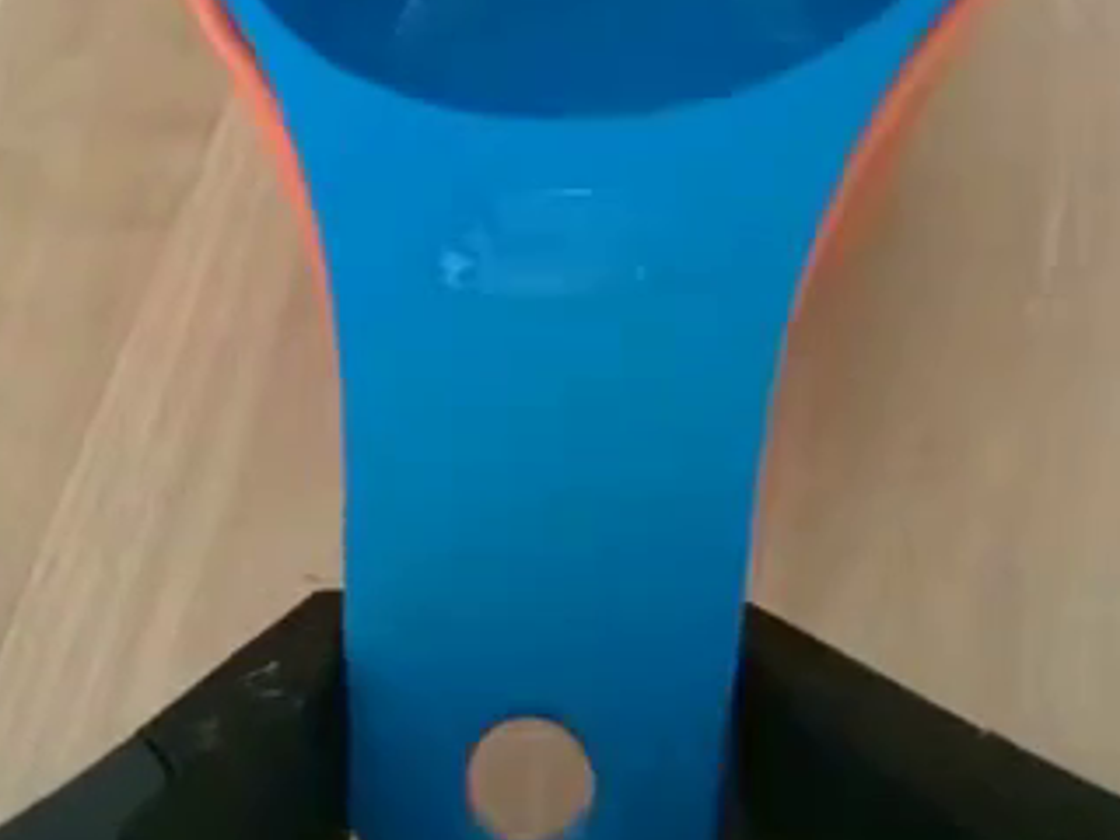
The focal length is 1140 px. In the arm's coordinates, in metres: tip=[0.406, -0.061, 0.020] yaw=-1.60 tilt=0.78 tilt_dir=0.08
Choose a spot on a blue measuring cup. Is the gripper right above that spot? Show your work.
Blue measuring cup: at (579, 26)
Going straight down, the gripper lands at: (509, 657)
Gap right in the image ≈ 0.012 m
Gap up in the image ≈ 0.087 m
Image right, in the arm's axes = (cos(yaw), sin(yaw)) = (cos(-1.60), sin(-1.60)) = (-0.029, -1.000)
Image up, in the arm's axes = (-sin(yaw), cos(yaw)) = (1.000, -0.029)
Move = gap right · image right + gap up · image up = 0.012 · (-0.029, -1.000) + 0.087 · (1.000, -0.029) = (0.087, -0.015) m
Target = tip + move = (0.406, -0.061) + (0.087, -0.015) = (0.493, -0.076) m
Length of the move = √(0.087² + (-0.015)²) = 0.088 m
Lined up (within 0.02 m)? 0.088 ≥ 0.02, so no
